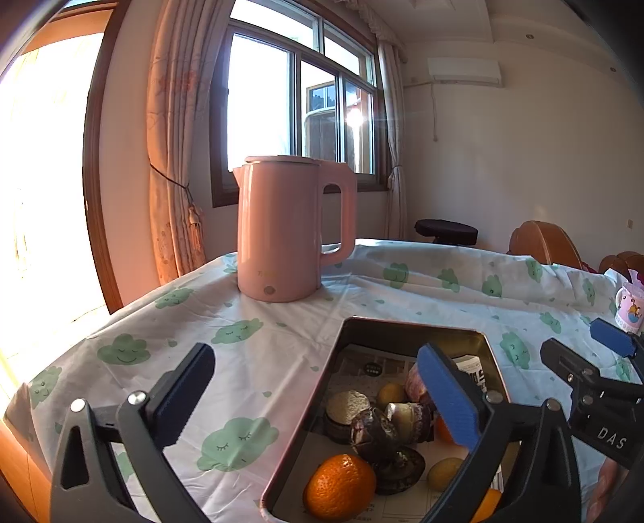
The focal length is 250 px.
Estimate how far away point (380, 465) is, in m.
0.11
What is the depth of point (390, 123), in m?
1.91
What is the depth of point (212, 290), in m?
0.36
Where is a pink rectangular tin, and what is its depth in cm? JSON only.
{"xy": [300, 430], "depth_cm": 12.8}
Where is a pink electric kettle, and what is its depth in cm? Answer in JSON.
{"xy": [281, 229], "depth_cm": 34.3}
